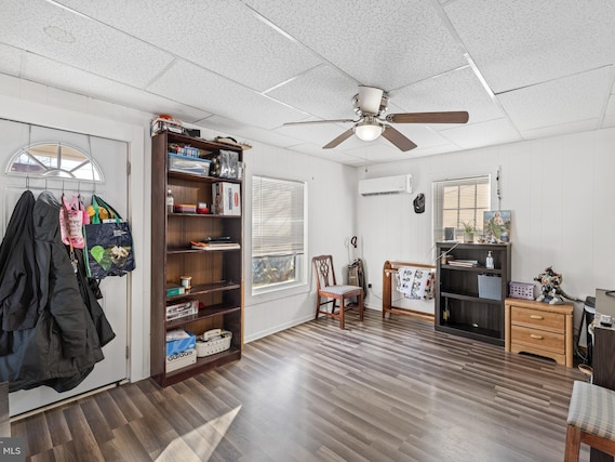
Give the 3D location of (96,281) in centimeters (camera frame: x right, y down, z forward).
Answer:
(-172, 41, 246)

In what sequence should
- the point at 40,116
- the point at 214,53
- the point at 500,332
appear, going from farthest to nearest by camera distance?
1. the point at 500,332
2. the point at 40,116
3. the point at 214,53

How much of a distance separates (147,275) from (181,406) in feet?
3.77

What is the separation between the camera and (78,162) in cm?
241

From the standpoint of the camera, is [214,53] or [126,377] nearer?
[214,53]

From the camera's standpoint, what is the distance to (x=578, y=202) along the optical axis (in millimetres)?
3524

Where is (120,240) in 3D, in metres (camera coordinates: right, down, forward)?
(-1.60, 0.08, 2.59)

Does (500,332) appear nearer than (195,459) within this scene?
No

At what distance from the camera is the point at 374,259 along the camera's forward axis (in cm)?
519

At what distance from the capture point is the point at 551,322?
3.33 meters

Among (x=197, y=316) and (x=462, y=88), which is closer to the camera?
(x=462, y=88)

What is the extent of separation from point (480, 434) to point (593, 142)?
10.6ft

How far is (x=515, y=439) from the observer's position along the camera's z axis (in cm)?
210

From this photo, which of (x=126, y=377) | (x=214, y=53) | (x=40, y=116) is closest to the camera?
(x=214, y=53)

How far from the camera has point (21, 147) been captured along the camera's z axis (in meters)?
2.15

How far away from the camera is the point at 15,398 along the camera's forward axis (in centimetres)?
214

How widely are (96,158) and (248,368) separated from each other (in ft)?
7.71

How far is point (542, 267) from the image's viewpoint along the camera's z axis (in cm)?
375

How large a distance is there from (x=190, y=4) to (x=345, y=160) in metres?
3.64

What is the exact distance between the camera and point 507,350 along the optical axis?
357 centimetres

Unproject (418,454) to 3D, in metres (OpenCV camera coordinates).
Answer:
(0.69, 1.39, 1.95)

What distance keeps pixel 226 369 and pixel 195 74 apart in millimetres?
2615

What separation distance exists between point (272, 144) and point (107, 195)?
2021 millimetres
